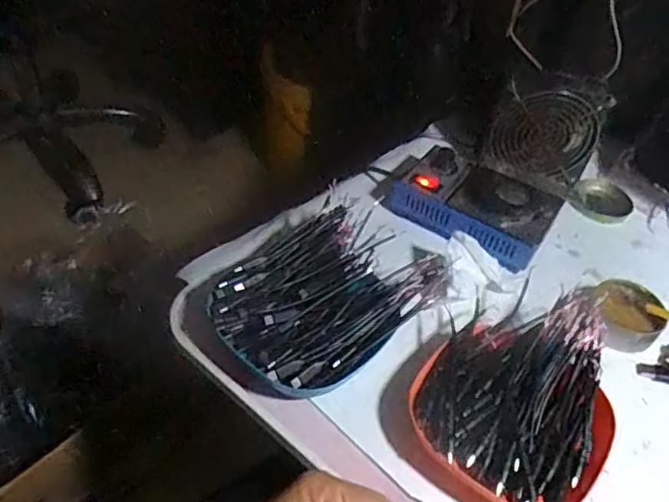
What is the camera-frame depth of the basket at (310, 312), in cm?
50.8
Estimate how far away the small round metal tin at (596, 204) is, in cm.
68.5
